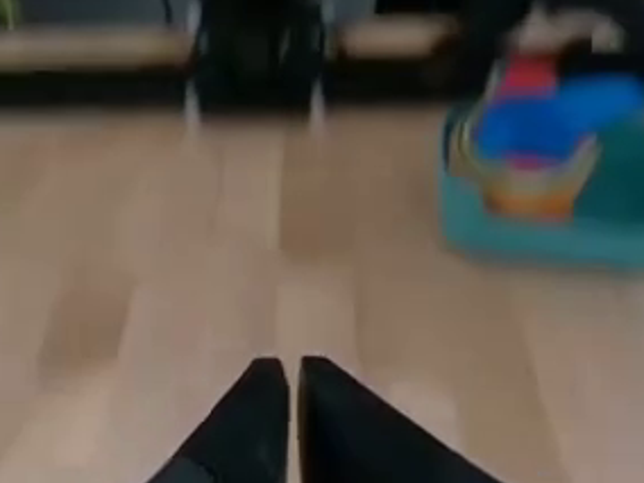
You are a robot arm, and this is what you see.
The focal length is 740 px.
Question: What distance separates the spot at x=534, y=334 from the camera (centimetres)? Answer in JSON.
Answer: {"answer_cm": 44.5}

Question: How far away does the spot at x=450, y=354 sit from the point where this was shot (centimetres)? Answer in JSON.
Answer: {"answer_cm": 43.0}

Question: is the spot at x=536, y=277 further away than 20 centimeters from cam
Answer in JSON.
Answer: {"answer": true}

Question: In this image, which is closer: the spot at x=69, y=257 or the spot at x=615, y=69? Answer in JSON.
Answer: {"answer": "spot at x=69, y=257"}

